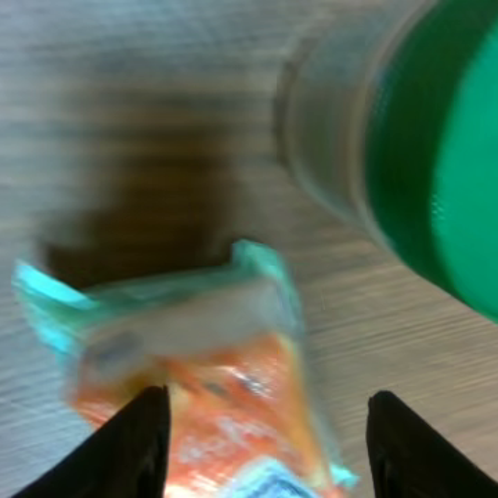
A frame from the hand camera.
Find the gripper displacement, left-right and up-down in the camera view, that aligns it with the packet at pixel <195, 332>.
18 mm left and 10 mm up, then it's aligned.
Teleop check — nudging the hand 35 mm forward, would it still be short of the packet at pixel <195, 332>? (yes/no)
no
